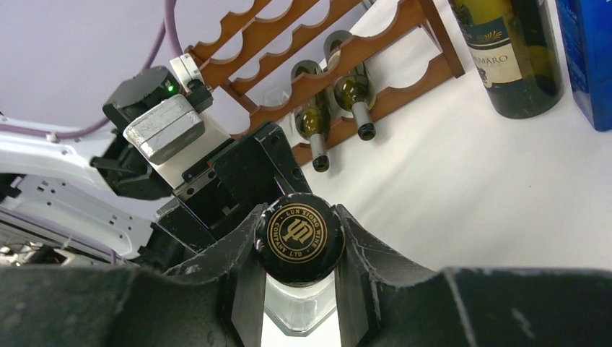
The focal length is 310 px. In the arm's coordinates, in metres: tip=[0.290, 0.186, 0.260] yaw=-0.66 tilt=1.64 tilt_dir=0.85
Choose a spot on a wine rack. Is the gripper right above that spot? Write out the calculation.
Wine rack: pixel (417, 14)
Where the gripper would land: (461, 340)
Gap right in the picture ≈ 0.107 m, ignoring height (the point only appears left of the landing spot because of the viewpoint)
Gap up in the picture ≈ 0.359 m
Picture right, in the arm's axes = (cos(yaw), sin(yaw)) = (cos(-0.66), sin(-0.66)) = (0.790, -0.613)
Picture up, in the arm's axes = (-sin(yaw), cos(yaw)) = (0.613, 0.790)
Move = gap right × picture right + gap up × picture up = 0.107 × (0.790, -0.613) + 0.359 × (0.613, 0.790) = (0.305, 0.218) m
New position = tip + move = (0.290, 0.186) + (0.305, 0.218) = (0.595, 0.404) m
Distance to move = √(0.305² + 0.218²) = 0.375 m
Lined up (within 0.02 m)? 0.375 ≥ 0.02, so no
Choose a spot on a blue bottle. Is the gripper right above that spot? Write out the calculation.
Blue bottle: pixel (585, 72)
Where the gripper would land: (461, 340)
Gap right in the picture ≈ 0.193 m
Gap up in the picture ≈ 0.165 m
Picture right, in the arm's axes = (cos(yaw), sin(yaw)) = (cos(-0.66), sin(-0.66)) = (0.790, -0.613)
Picture up, in the arm's axes = (-sin(yaw), cos(yaw)) = (0.613, 0.790)
Move = gap right × picture right + gap up × picture up = 0.193 × (0.790, -0.613) + 0.165 × (0.613, 0.790) = (0.254, 0.012) m
New position = tip + move = (0.290, 0.186) + (0.254, 0.012) = (0.544, 0.198) m
Distance to move = √(0.254² + 0.012²) = 0.254 m
Lined up (within 0.02 m)? 0.254 ≥ 0.02, so no
